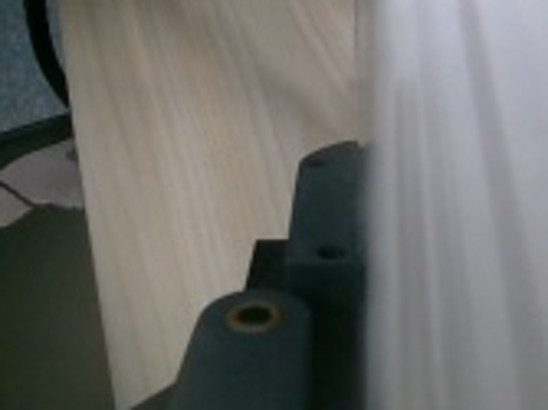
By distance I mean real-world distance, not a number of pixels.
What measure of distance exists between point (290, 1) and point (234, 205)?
0.087 meters

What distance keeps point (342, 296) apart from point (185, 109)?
0.157 metres

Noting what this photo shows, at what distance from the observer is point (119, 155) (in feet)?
0.739

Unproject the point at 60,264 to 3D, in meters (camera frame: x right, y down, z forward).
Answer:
(-0.079, 0.022, 0.280)

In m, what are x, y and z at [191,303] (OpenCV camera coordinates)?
(-0.020, 0.025, 0.189)

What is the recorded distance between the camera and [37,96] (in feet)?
4.702

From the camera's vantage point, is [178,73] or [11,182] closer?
[178,73]

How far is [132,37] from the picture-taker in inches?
10.13

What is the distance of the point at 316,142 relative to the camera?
209 mm

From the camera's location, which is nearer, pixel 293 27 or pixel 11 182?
pixel 293 27

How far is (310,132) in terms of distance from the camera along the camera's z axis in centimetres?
21.2

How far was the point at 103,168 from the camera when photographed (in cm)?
22.4

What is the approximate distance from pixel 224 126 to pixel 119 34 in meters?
0.067

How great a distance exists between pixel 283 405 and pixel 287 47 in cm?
18.7

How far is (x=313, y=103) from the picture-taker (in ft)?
0.717

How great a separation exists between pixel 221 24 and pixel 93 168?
0.069m

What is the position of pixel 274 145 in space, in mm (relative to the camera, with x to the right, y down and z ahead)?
(1, -18, 213)

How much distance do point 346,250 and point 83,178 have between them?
155mm

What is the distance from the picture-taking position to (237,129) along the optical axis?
22.0 centimetres

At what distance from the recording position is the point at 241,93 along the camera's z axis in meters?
0.228
